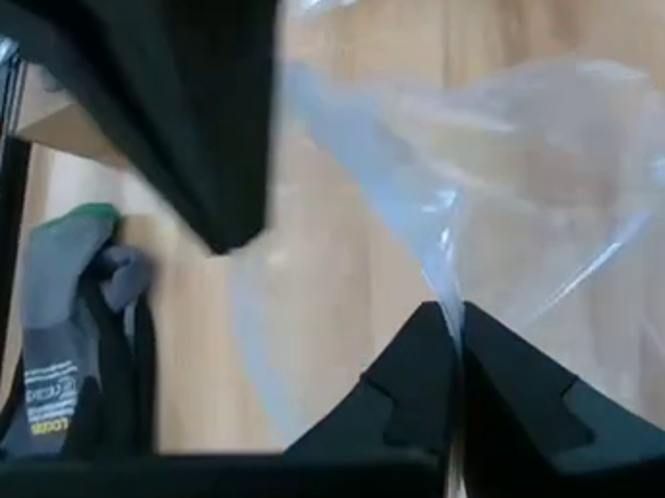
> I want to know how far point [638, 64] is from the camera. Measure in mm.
I'd say 203 millimetres.
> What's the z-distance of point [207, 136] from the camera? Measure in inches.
It's 4.7 inches away.
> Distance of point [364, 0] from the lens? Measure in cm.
Around 29.9 centimetres.
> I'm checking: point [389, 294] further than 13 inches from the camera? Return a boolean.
false
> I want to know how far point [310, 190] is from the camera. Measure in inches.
Approximately 11.6 inches.
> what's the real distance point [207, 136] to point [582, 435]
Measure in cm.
About 8.6 centimetres.
